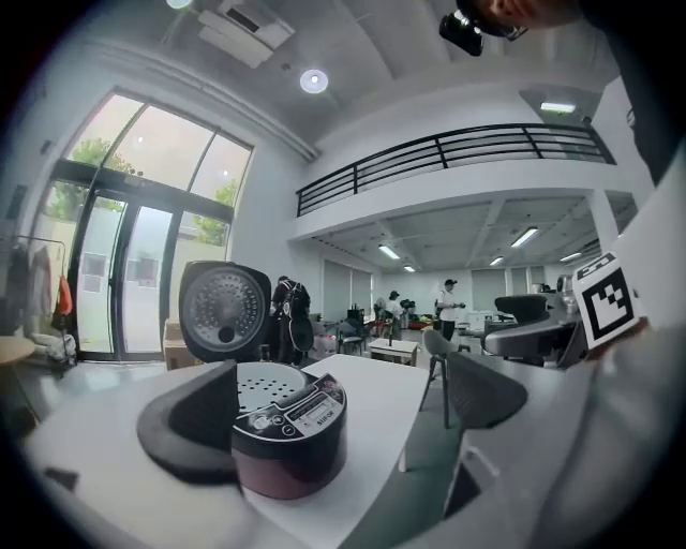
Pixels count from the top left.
Can you see whether the spot at (289, 287) or the spot at (274, 163) is farther from the camera? Answer in a sentence.
Ranking the spot at (289, 287) and the spot at (274, 163) by depth, the farther comes out as the spot at (274, 163).

Tell me: the spot at (198, 299) or the spot at (317, 337), which is nearer the camera? Answer in a sentence.
Looking at the spot at (198, 299) and the spot at (317, 337), the camera sits closer to the spot at (198, 299).

Which is farther from the spot the photo was taken from, the spot at (268, 400) or the spot at (293, 182)? Answer in a sentence.
Of the pair the spot at (268, 400) and the spot at (293, 182), the one farther out is the spot at (293, 182).

I'd like the distance from the camera to the spot at (353, 268). Answer in a sentence.
Looking through the camera, the spot at (353, 268) is about 5.56 metres away.

For the log: distance between the spot at (198, 299) and the spot at (289, 287)? Answer in a sentence.
The spot at (198, 299) and the spot at (289, 287) are 1.87 metres apart.

